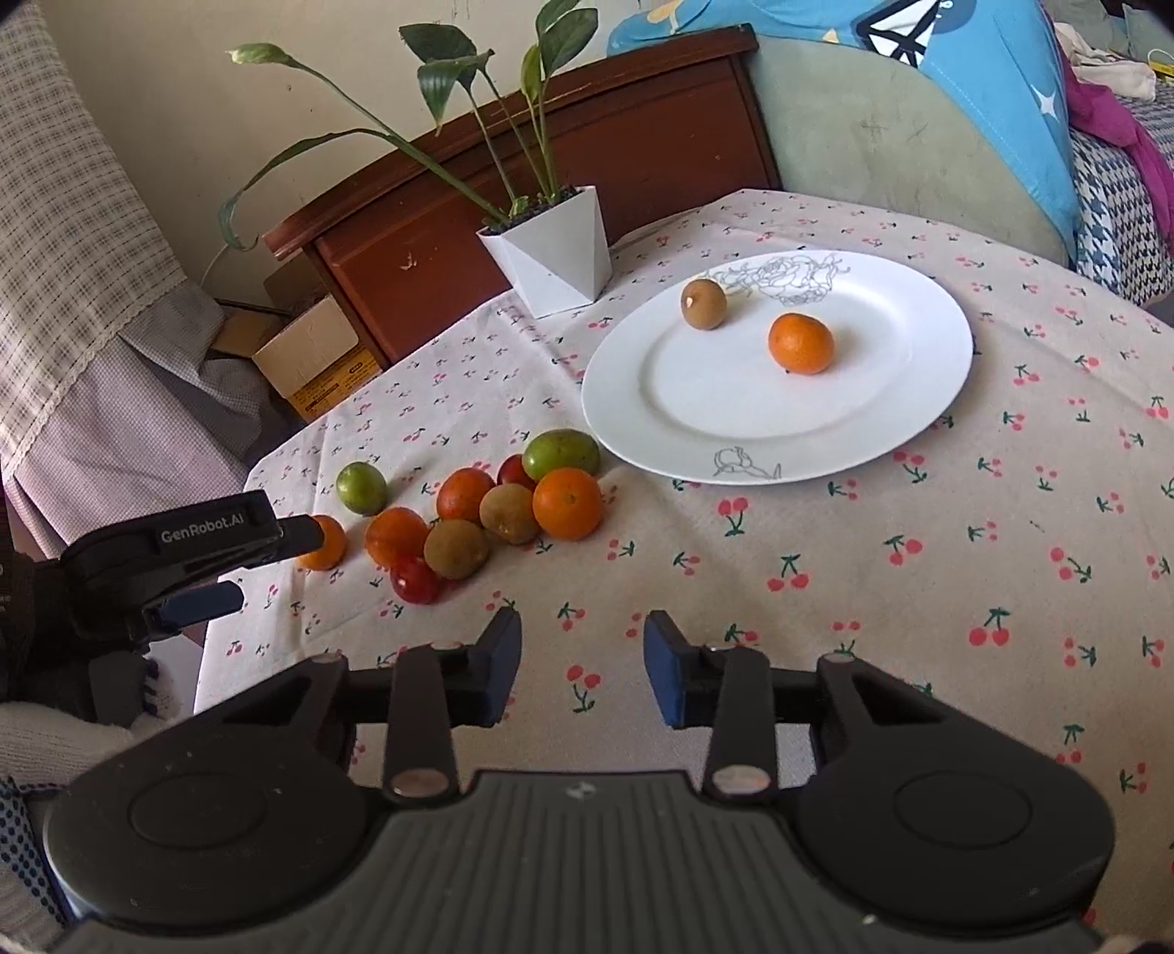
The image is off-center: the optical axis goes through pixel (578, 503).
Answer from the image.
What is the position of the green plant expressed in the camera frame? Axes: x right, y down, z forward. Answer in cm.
(-0.5, -39.0, 33.0)
